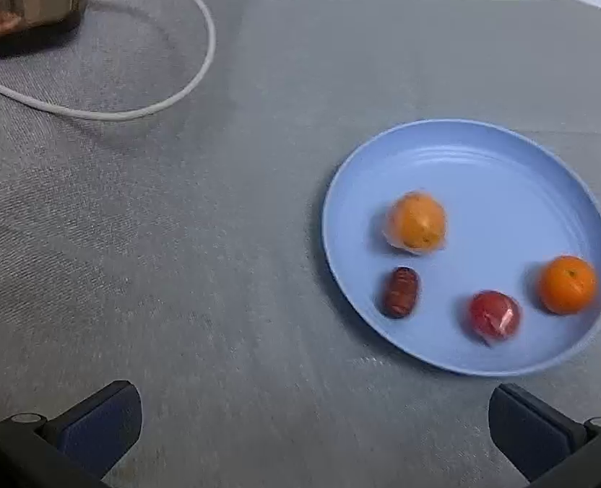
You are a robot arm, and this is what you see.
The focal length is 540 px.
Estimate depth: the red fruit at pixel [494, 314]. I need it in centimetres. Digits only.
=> 30.0
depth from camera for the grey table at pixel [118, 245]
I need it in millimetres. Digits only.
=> 243
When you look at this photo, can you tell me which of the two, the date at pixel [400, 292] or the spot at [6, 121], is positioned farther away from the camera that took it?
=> date at pixel [400, 292]
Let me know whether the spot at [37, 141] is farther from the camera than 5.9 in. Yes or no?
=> Yes
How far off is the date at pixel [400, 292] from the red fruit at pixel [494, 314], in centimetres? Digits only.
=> 5.8
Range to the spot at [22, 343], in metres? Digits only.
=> 0.189
